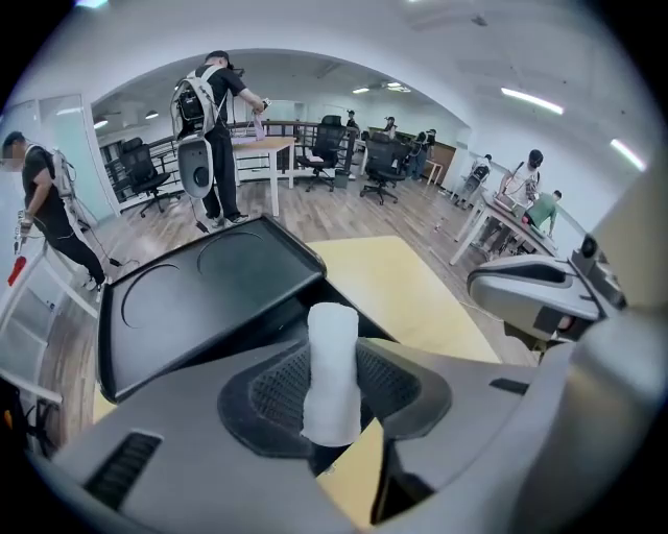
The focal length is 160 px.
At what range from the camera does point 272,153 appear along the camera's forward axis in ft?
3.911

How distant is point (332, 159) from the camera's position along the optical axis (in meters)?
2.184

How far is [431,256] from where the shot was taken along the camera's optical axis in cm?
160.8

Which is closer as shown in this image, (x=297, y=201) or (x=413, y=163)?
(x=297, y=201)

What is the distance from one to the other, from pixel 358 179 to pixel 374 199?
3.305ft

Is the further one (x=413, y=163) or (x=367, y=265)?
(x=413, y=163)

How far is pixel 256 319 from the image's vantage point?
0.124m

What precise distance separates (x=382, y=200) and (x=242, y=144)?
1.987 meters

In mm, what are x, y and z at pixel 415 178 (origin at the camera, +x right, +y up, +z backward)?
(2687, 2773, -4320)

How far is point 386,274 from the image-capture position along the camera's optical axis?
27.9 centimetres

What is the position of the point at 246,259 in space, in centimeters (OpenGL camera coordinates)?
(-9.3, 0.7, -16.1)

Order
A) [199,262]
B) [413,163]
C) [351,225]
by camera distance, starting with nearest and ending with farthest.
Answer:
[199,262]
[351,225]
[413,163]

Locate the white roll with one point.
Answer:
[335, 340]

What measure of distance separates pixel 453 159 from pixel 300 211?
5.521m

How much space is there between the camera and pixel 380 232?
176.2cm

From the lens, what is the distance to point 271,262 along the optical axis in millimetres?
164

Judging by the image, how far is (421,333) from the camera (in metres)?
0.204

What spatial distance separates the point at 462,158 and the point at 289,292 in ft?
20.683
